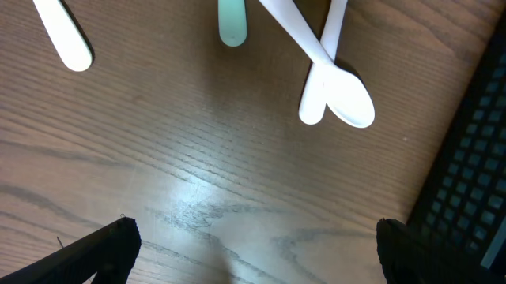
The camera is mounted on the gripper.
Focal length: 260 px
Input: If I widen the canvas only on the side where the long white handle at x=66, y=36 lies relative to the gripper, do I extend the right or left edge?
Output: Left
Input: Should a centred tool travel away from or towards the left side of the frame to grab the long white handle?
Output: Towards
